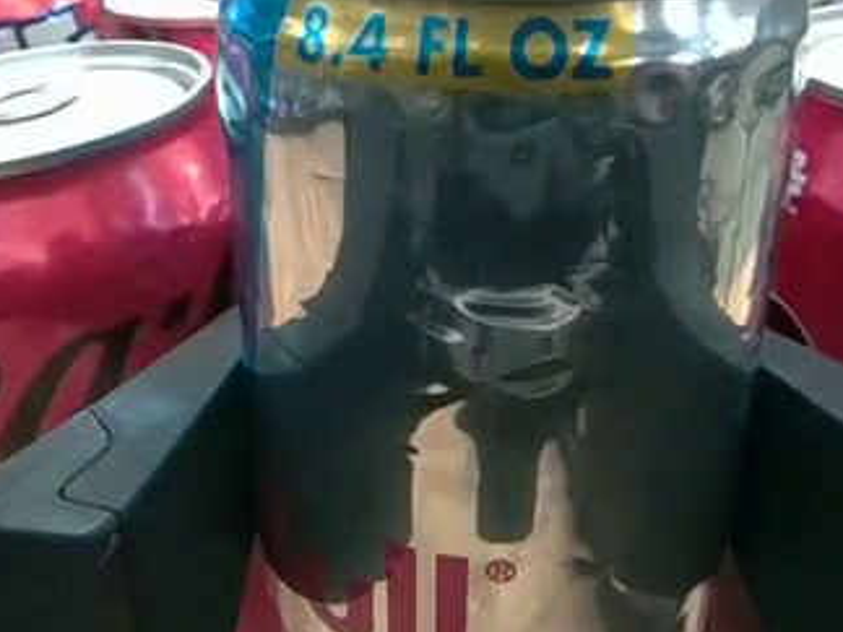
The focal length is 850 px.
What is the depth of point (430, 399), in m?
0.070
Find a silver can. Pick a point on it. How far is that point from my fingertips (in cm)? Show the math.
Where the fingertips would meet: at (503, 347), depth ≈ 10.9 cm
Silver can: at (511, 263), depth ≈ 6.5 cm
Forward = object depth - fingertip depth = 6.5 - 10.9 = -4.4 cm
Right of the fingertips ≈ -0.4 cm
Down from the fingertips ≈ -1.4 cm
Straight-line distance = √(forward² + right² + down²) = √((-4.4)² + (-0.4)² + (-1.4)²) = 4.6 cm
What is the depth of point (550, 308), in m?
0.066
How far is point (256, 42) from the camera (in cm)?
6.8
